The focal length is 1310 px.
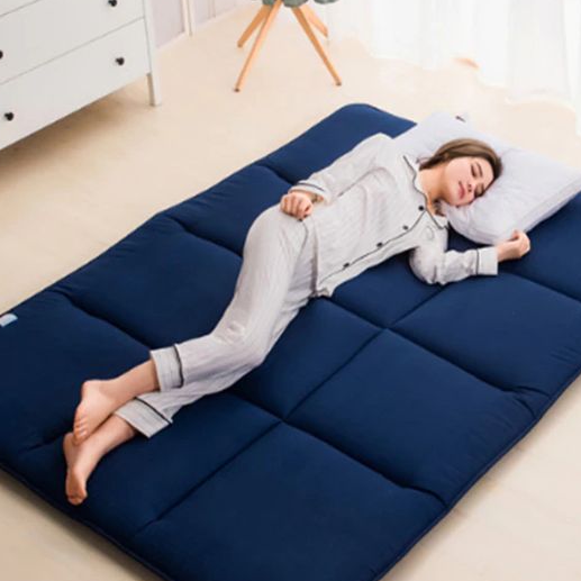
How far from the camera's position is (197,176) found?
148 inches

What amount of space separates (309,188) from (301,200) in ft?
0.39

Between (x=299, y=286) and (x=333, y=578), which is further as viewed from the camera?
(x=299, y=286)

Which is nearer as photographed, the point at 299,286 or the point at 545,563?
the point at 545,563

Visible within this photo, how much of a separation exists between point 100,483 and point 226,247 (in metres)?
0.87

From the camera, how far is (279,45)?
4.46 m

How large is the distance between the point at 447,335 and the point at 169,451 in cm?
71

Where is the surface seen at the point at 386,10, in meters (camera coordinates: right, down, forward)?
(0.31, -0.92, 4.27)

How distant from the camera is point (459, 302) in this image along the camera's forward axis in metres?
3.07

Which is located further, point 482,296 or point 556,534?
point 482,296

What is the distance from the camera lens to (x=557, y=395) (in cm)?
286

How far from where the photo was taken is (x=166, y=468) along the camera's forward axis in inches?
105

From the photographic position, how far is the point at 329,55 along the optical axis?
4411mm

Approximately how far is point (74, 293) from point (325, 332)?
0.64 meters

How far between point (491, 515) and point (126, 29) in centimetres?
194

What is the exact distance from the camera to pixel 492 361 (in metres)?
2.91

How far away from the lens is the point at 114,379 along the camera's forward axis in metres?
2.80

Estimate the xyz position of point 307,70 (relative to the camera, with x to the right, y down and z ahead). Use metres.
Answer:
(0.06, -0.73, 4.30)

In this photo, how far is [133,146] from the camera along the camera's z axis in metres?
3.93

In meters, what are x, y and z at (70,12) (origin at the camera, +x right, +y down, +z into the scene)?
(-0.62, -0.78, 3.66)

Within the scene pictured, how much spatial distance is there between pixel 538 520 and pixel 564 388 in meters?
0.37
